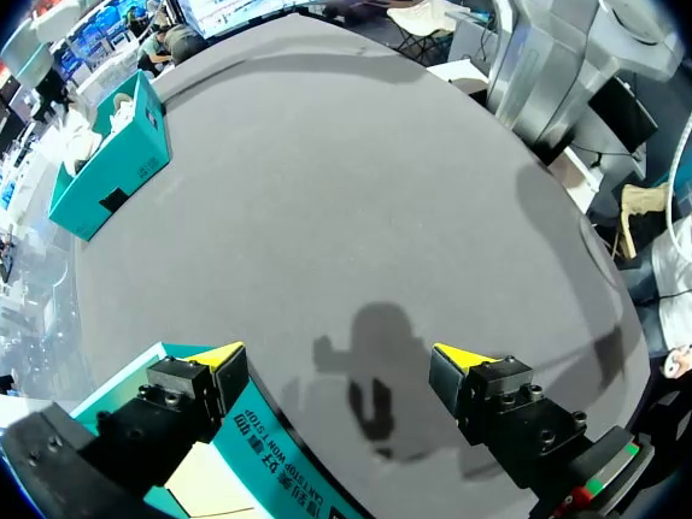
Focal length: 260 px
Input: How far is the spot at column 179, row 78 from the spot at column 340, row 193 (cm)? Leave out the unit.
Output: 77.4
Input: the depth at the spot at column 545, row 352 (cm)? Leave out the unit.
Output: 26.5
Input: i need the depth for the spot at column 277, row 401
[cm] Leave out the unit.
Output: 27.1
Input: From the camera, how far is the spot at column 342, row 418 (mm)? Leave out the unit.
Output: 262
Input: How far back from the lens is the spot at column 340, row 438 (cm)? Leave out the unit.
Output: 25.3
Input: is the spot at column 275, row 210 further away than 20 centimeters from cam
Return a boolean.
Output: True
